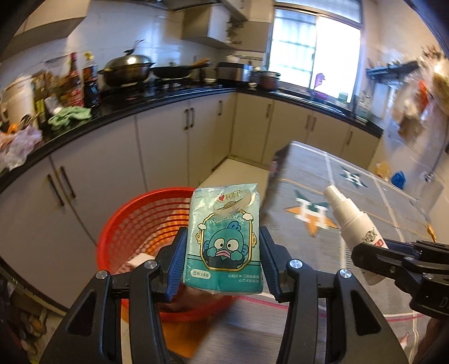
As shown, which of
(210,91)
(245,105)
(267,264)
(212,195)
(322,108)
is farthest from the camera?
(245,105)

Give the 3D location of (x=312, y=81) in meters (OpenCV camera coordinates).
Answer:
(1.044, -1.219, 1.539)

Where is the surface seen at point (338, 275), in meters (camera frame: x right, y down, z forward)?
(0.057, 0.044, 0.063)

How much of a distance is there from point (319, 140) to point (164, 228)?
4.986ft

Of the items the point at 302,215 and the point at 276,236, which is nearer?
the point at 276,236

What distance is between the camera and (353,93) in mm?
1341

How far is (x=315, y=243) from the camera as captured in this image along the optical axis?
8.62 inches

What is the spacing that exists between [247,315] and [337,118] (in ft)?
5.231

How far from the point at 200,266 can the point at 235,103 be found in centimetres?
164.3

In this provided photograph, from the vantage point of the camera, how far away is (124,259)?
0.219 m

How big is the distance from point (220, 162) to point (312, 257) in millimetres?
1626

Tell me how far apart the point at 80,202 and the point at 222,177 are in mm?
1233

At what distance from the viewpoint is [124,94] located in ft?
2.442

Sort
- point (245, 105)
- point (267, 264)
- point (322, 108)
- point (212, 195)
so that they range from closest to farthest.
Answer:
1. point (267, 264)
2. point (212, 195)
3. point (322, 108)
4. point (245, 105)

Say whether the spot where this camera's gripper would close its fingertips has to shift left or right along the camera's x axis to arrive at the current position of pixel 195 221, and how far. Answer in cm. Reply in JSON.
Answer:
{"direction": "left", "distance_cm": 1.9}

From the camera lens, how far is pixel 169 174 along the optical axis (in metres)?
1.001

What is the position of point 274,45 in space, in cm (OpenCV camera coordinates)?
(63.0, -172.9, 151.7)

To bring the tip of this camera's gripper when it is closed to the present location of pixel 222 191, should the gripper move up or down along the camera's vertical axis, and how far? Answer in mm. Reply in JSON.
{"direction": "up", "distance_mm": 31}

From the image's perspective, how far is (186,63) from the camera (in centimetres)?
139.8

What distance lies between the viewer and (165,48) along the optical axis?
3.518 ft

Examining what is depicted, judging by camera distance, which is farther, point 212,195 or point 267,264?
point 212,195

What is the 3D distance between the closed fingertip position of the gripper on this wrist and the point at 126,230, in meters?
0.186

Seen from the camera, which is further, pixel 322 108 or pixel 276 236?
pixel 322 108

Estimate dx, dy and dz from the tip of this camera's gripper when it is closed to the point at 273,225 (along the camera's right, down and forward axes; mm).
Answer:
(73, 22, 108)

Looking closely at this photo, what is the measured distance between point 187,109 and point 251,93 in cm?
79.9

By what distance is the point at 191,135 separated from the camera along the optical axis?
1072 mm

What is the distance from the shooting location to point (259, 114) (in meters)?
1.485
